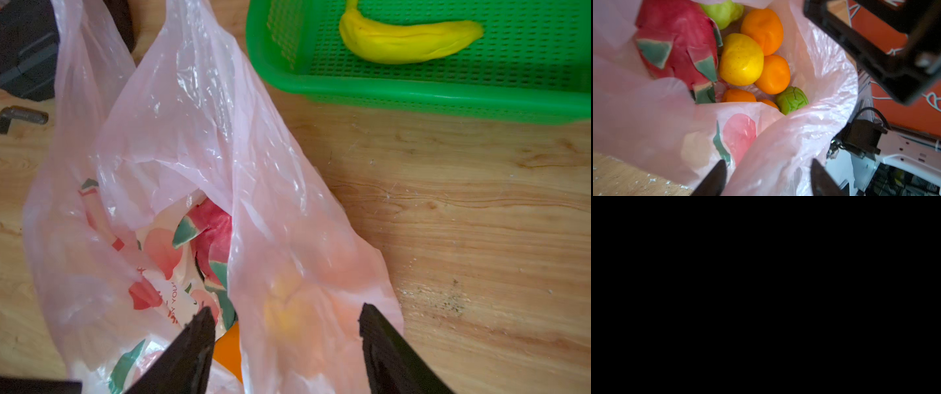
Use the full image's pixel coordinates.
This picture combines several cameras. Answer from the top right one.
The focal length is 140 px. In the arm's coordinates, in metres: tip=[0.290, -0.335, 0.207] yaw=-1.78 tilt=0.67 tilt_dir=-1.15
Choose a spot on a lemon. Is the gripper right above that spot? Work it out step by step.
Lemon: pixel (741, 60)
Where the gripper would land: (711, 110)
Error right in the image: about 0.026 m
Error up in the image: about 0.079 m
Image right, in the arm's axes = (cos(yaw), sin(yaw)) = (cos(-1.78), sin(-1.78)) = (-0.208, -0.978)
Image up, in the arm's axes = (-sin(yaw), cos(yaw)) = (0.978, -0.208)
Move = error right * image right + error up * image up = 0.026 * (-0.208, -0.978) + 0.079 * (0.978, -0.208) = (0.072, -0.042) m
New position = tip + move = (0.290, -0.335) + (0.072, -0.042) = (0.362, -0.377) m
Distance to move = sqrt(0.072^2 + (-0.042)^2) = 0.083 m
Lined up (within 0.02 m)? 0.083 >= 0.02, so no
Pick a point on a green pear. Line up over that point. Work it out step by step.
Green pear: pixel (723, 14)
Where the gripper would land: (711, 110)
Error right in the image: about 0.008 m
Error up in the image: about 0.137 m
Image right, in the arm's axes = (cos(yaw), sin(yaw)) = (cos(-1.78), sin(-1.78)) = (-0.208, -0.978)
Image up, in the arm's axes = (-sin(yaw), cos(yaw)) = (0.978, -0.208)
Move = error right * image right + error up * image up = 0.008 * (-0.208, -0.978) + 0.137 * (0.978, -0.208) = (0.132, -0.036) m
New position = tip + move = (0.290, -0.335) + (0.132, -0.036) = (0.422, -0.371) m
Distance to move = sqrt(0.132^2 + (-0.036)^2) = 0.137 m
Already lined up (within 0.02 m)? 0.137 >= 0.02, so no
